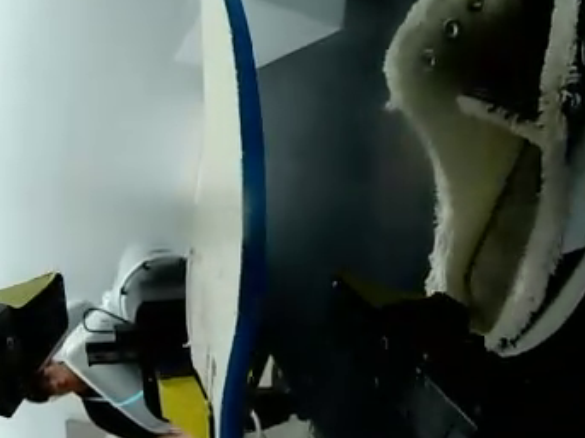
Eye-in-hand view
<question>Work out how far the point at column 381, row 99 is from the camera's viewpoint.</question>
<answer>29.3cm</answer>
<question>Work out how far the point at column 459, row 92 is from the camera's viewpoint.</question>
<answer>13.6cm</answer>
<question>Work out how far the point at column 186, row 374 is from the camera's viewpoint.</question>
<answer>17.1cm</answer>
<question>Work out how far the point at column 167, row 288 is from the camera's viewpoint.</question>
<answer>27.8cm</answer>
<question>Work out how far the point at column 314, row 4 is from the camera's viewpoint.</question>
<answer>33.2cm</answer>
<question>Work out how far the point at column 91, row 207 is from the camera's viewpoint.</question>
<answer>142.0cm</answer>
